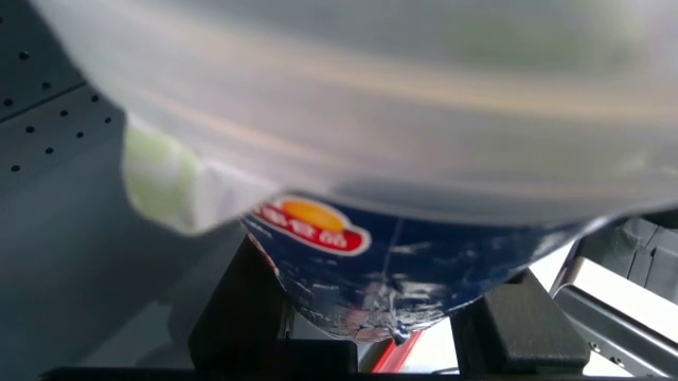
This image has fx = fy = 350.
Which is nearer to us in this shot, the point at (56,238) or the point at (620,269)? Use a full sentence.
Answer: In the comparison between the point at (56,238) and the point at (620,269), the closer to the camera is the point at (56,238).
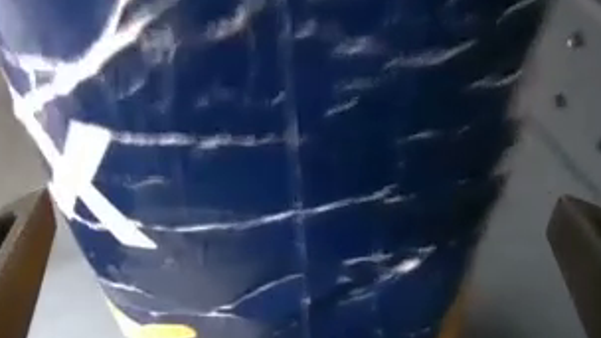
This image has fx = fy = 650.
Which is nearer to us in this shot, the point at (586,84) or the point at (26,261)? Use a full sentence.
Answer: In the comparison between the point at (586,84) and the point at (26,261), the closer to the camera is the point at (26,261).
